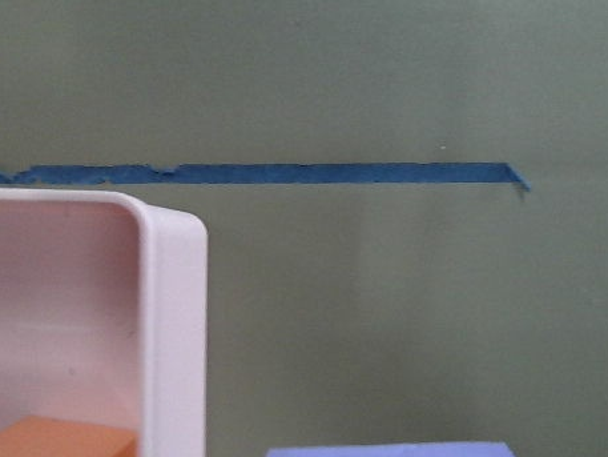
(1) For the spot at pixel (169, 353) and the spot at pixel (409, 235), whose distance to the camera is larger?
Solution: the spot at pixel (409, 235)
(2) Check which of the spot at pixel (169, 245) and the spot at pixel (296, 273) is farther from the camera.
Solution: the spot at pixel (296, 273)
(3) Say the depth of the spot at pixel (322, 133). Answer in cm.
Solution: about 31.3 centimeters
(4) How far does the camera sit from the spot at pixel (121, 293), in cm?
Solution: about 32.8 centimeters
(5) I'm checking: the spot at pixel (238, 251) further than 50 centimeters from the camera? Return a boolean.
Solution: false
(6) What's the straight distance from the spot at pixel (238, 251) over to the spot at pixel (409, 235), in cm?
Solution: about 8.8 centimeters
